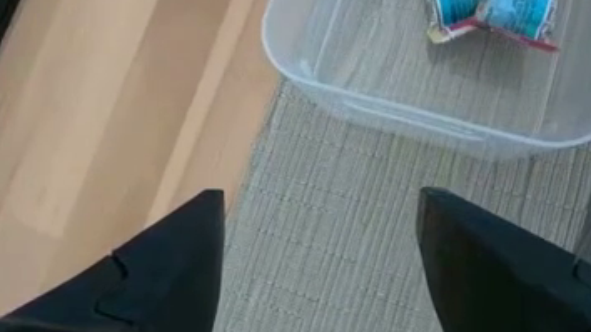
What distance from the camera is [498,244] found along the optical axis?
0.264ft

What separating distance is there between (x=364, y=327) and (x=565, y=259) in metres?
0.21

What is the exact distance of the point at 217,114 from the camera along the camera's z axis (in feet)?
1.02

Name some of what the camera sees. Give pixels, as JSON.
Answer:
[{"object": "clear tray", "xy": [299, 64]}]

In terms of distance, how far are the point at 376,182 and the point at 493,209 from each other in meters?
0.06

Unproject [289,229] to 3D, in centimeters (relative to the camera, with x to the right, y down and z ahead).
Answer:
(-0.4, 3.3, 29.3)

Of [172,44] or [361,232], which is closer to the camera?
[361,232]

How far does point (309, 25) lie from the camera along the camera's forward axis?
30.9 centimetres

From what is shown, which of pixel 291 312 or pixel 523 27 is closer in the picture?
pixel 523 27

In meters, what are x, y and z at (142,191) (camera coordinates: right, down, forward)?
(-0.089, 0.014, 0.310)

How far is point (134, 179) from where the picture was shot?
1.023 ft

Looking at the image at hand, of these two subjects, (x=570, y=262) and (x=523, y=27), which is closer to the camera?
(x=570, y=262)

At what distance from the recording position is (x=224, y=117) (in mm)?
309

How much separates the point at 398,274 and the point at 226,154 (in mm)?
112

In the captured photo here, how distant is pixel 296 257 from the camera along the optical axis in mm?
290

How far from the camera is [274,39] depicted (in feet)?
0.76

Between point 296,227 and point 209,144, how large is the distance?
0.226 feet

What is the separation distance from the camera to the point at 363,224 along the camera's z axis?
28.7 centimetres
